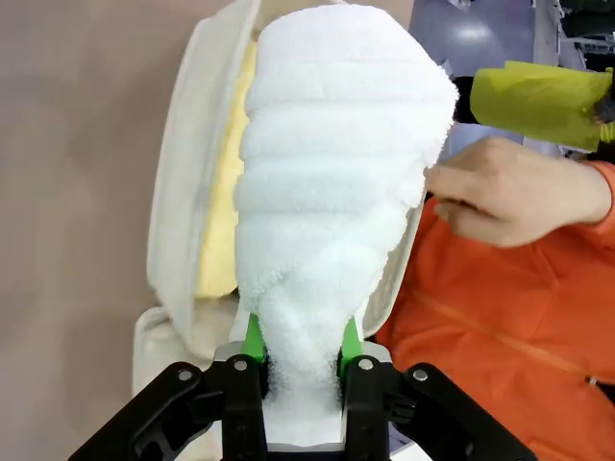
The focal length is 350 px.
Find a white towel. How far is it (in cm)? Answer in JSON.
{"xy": [351, 105], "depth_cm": 10.5}
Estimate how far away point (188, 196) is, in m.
0.237
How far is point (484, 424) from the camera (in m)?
0.078
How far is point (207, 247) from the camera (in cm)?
25.6
